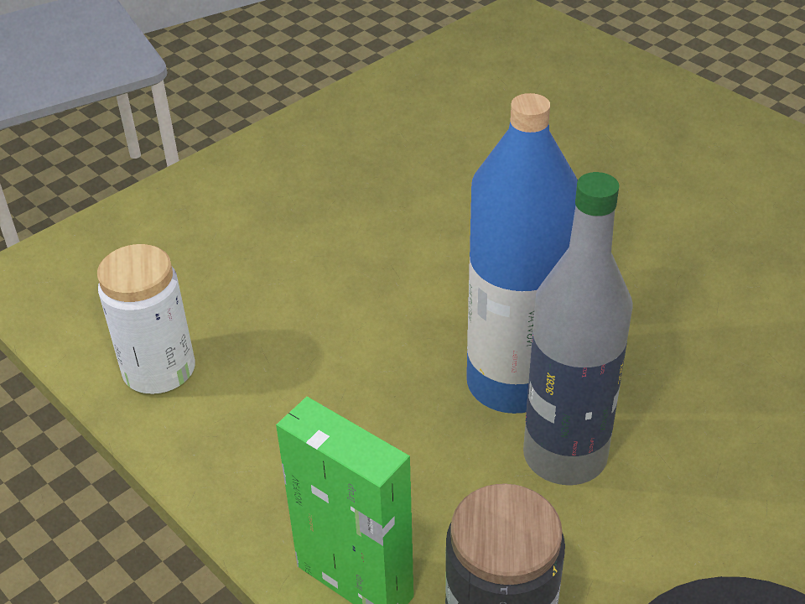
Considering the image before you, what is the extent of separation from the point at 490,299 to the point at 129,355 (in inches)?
13.32

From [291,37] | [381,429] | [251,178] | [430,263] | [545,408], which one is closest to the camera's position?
[545,408]

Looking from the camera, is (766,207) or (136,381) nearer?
(136,381)

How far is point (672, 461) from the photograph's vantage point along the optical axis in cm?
100.3

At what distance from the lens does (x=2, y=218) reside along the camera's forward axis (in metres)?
2.378

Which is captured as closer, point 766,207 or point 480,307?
point 480,307

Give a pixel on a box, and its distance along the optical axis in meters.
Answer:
(348, 505), 0.810 meters

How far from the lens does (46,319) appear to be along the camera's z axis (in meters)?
1.155

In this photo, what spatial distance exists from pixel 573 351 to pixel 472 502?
0.464ft

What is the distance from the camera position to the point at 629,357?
3.601 feet

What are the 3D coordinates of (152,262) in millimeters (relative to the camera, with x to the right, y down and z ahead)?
(-224, -35, 1008)

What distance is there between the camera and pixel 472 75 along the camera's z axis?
147.4 centimetres

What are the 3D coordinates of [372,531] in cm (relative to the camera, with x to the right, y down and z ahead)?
(-2.1, 16.5, 81.0)

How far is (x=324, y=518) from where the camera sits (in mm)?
848

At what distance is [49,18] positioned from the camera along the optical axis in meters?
2.515

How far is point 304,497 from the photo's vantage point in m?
0.848

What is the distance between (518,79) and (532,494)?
761 millimetres

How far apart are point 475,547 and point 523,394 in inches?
9.73
